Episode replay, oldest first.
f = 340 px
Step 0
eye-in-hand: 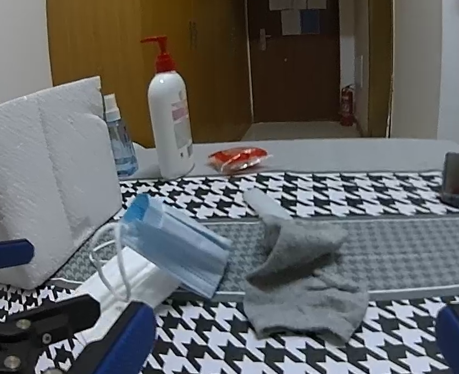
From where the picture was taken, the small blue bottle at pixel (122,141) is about 51.3 cm away.
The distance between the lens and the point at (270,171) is 45.2 cm.
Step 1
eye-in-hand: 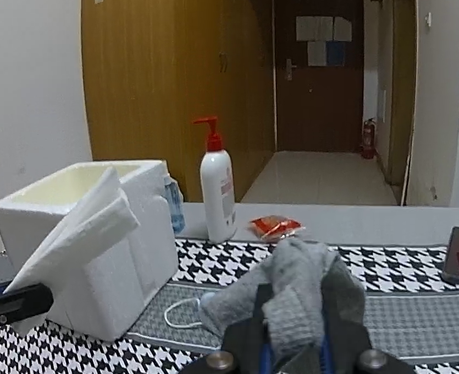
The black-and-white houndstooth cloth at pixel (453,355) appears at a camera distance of 25.8 cm.
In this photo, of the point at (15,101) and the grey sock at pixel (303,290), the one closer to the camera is the grey sock at pixel (303,290).
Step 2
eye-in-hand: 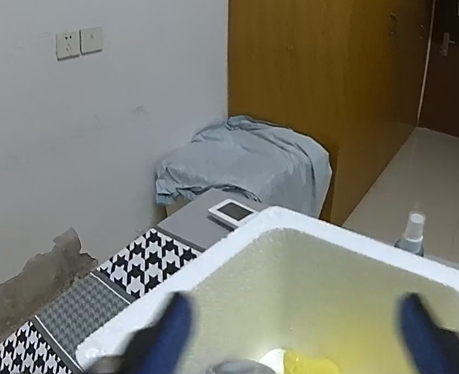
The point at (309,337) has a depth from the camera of 25.4 cm.
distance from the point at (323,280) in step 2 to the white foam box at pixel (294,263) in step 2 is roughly 2.5 cm
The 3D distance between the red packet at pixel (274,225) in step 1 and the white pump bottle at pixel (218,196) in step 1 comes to 10.5 cm.
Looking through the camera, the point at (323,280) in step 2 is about 22.3 cm away.
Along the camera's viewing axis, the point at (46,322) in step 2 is 35.5 cm out.
